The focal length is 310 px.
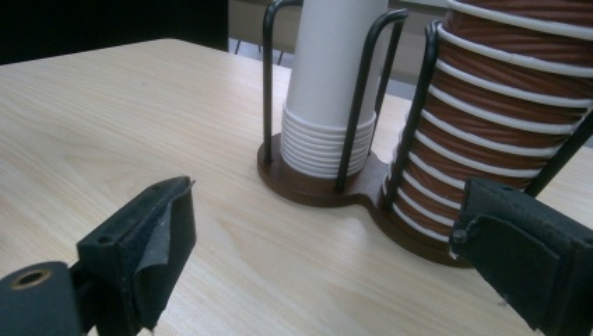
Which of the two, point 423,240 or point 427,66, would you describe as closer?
point 427,66

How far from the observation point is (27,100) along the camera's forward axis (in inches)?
13.40

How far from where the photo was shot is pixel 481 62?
14.3 centimetres

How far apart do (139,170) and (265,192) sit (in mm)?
108

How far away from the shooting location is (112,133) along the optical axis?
0.970 feet

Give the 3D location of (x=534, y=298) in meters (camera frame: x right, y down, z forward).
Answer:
(0.052, 0.029, 0.066)

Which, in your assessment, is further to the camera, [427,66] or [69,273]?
[427,66]

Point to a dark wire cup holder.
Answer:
[315, 184]

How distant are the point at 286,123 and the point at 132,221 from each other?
7.07 inches

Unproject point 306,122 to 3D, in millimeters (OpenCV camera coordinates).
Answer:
(8, -33, 221)

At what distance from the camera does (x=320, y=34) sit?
0.629 ft

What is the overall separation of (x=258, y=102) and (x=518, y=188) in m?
0.294

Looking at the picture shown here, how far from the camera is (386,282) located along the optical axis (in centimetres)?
18.1

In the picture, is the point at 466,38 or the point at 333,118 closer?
the point at 466,38

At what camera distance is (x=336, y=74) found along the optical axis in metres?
0.200

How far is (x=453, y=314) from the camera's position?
167mm

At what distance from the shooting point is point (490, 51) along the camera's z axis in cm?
13.7

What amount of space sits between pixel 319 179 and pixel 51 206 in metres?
0.192
